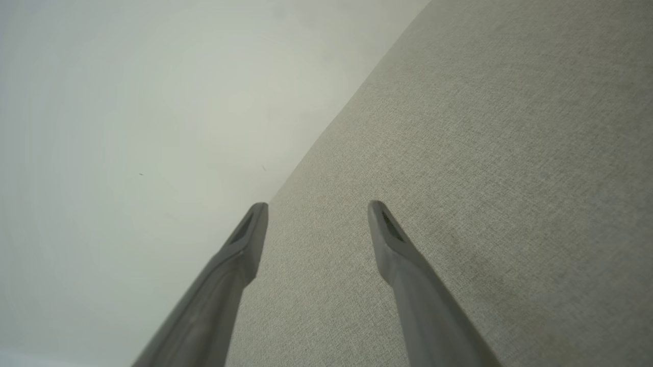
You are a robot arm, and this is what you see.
### In terms of distance to the camera, which is greater: the surface at (576, 74) or the surface at (323, 213)?
A) the surface at (576, 74)
B) the surface at (323, 213)
B

### How far into the scene is the surface at (116, 64), counting from the camera?
A) 31.8 centimeters
B) 48.9 centimeters
C) 75.2 centimeters
D) 20.7 centimeters
B

### Give me the direct distance from the surface at (323, 213) to the surface at (116, 64).
A) 54.9 centimeters
B) 29.9 centimeters
A

### Give the depth of the surface at (305, 263) relative to the camera.
A) 44.2 centimeters
B) 14.2 centimeters
C) 25.0 centimeters
C

### Tell me the distance from the viewpoint to the surface at (144, 202).
A) 63.5 centimeters
B) 128.3 centimeters
A

